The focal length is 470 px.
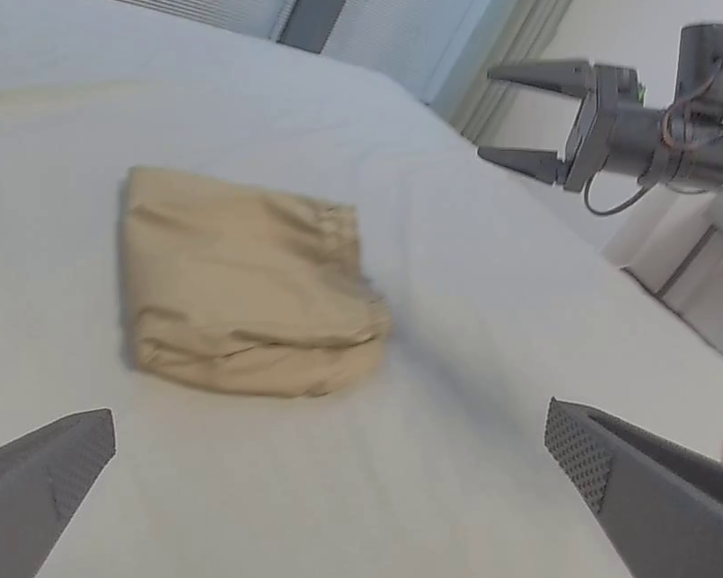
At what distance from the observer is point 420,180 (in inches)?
34.27

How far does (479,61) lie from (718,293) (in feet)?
5.637

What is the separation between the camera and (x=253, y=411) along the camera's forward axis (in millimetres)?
344

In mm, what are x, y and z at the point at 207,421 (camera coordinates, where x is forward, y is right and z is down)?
(317, -104, 95)

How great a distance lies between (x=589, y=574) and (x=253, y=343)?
1.156 ft

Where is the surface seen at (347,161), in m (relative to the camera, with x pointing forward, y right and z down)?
(0.767, -0.023, -0.215)

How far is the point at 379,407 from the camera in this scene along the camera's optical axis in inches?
16.15

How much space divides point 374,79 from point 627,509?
1535mm

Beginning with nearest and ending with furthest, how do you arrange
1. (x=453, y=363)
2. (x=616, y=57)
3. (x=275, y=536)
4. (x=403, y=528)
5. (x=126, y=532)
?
(x=126, y=532) → (x=275, y=536) → (x=403, y=528) → (x=453, y=363) → (x=616, y=57)

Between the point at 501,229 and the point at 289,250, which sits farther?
the point at 501,229

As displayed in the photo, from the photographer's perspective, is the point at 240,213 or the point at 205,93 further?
the point at 205,93

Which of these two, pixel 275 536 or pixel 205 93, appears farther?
pixel 205 93

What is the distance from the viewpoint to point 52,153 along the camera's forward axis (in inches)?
15.83

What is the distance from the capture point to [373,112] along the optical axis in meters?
1.100

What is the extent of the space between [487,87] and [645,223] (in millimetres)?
1009

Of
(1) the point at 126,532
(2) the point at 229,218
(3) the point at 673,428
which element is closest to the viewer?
(1) the point at 126,532

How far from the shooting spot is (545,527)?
0.393 meters

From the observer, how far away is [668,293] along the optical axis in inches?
88.80

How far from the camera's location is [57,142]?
41.6 centimetres

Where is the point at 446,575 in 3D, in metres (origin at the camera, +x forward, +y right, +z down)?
(0.319, 0.062, 0.207)

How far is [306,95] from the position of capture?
0.957 meters

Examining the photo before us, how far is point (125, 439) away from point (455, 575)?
0.245m

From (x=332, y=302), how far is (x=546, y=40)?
6.458 feet
